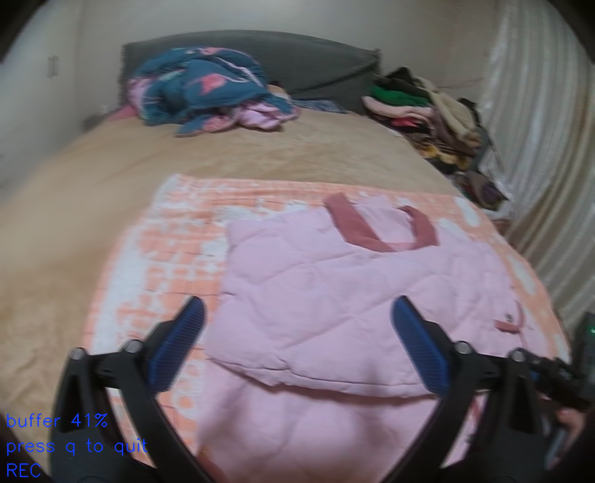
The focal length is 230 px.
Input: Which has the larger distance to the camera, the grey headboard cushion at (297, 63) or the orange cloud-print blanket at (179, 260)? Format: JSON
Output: {"answer": "grey headboard cushion"}
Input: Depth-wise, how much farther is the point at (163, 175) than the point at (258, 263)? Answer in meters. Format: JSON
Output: {"answer_m": 0.264}
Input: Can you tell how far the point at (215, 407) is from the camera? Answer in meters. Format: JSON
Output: {"answer_m": 0.150}
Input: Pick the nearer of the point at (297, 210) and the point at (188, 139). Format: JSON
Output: {"answer": "point at (297, 210)"}
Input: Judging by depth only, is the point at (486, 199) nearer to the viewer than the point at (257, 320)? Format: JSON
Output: {"answer": false}
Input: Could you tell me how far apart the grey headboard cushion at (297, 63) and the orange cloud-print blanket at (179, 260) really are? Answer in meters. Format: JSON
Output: {"answer_m": 1.755}
